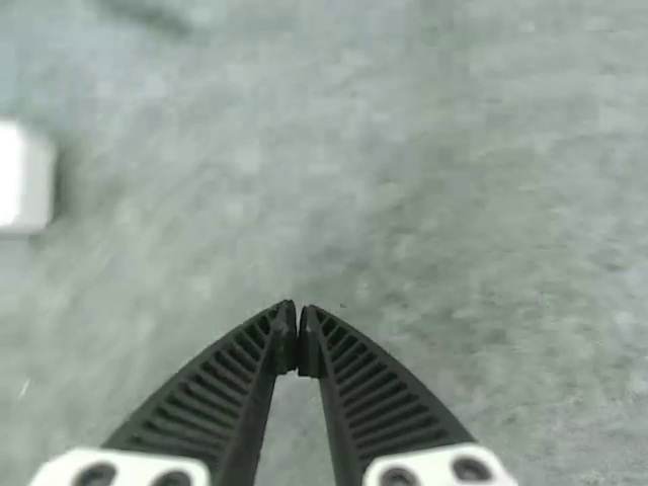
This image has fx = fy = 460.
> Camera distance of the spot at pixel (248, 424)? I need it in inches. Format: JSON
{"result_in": 3.6}
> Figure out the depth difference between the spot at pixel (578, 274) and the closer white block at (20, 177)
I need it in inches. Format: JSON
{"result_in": 1.7}
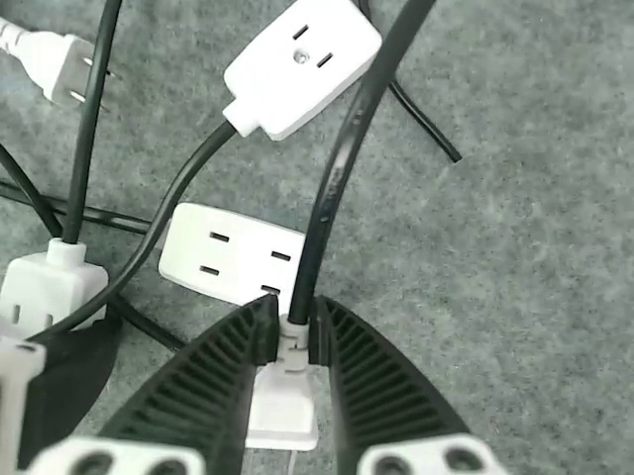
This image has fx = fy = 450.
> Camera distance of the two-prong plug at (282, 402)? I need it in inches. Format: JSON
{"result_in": 5.0}
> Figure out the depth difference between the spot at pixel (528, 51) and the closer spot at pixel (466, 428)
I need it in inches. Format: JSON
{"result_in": 3.4}
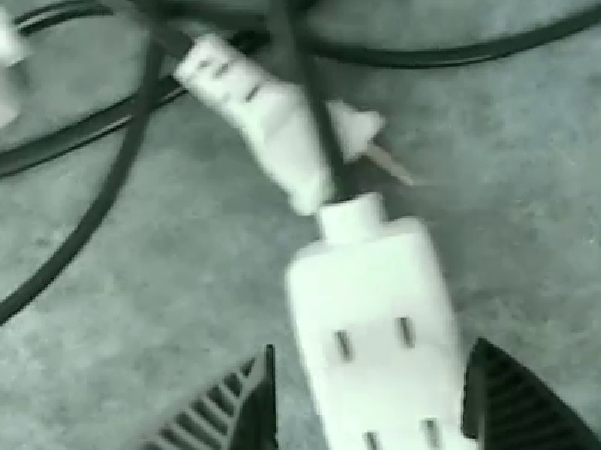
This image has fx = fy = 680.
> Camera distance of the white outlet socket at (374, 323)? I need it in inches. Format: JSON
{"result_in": 5.1}
